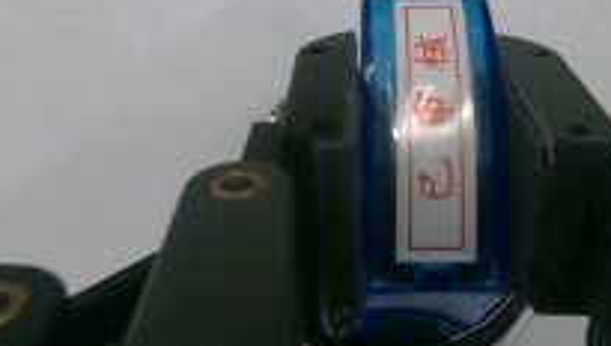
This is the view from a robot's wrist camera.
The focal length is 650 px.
> i need the depth for the point at x=81, y=231
1) 9.0 cm 2) 14.2 cm
2
> Does the camera see the point at x=171, y=111 from a shorter distance than the point at x=195, y=207?
1) Yes 2) No
2
> Which is farther from the spot the photo was taken from, the point at x=195, y=85 or the point at x=496, y=228?
1) the point at x=496, y=228 2) the point at x=195, y=85
2
> distance from camera to the point at x=391, y=192?
1) 9.7 cm 2) 4.7 cm
1
